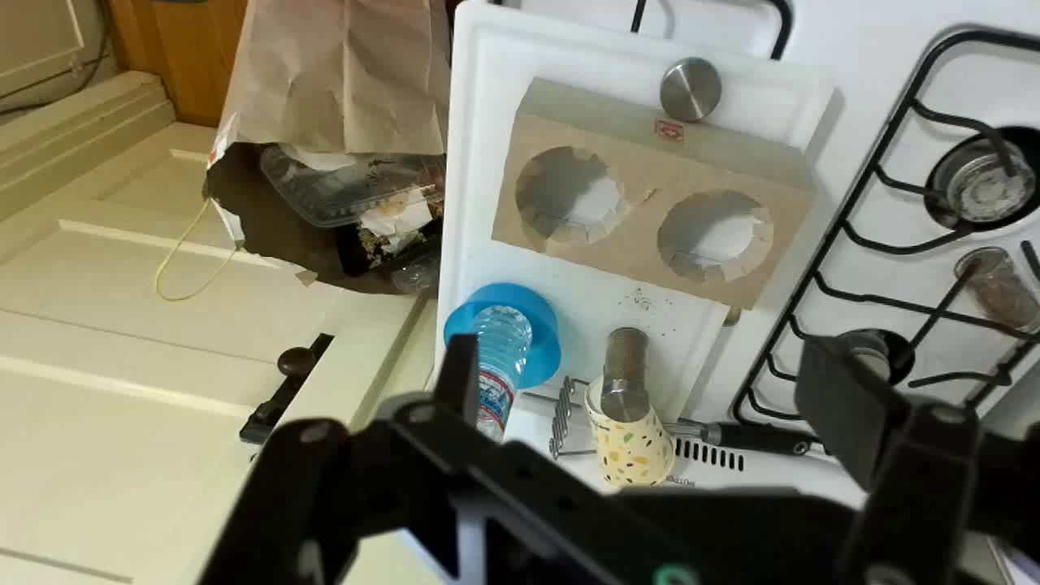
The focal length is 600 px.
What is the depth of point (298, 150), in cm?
69.3
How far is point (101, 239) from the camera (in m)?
1.22
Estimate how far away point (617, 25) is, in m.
0.46
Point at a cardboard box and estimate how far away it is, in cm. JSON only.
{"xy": [691, 171], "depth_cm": 40.5}
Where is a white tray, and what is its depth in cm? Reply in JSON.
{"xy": [514, 45], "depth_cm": 45.7}
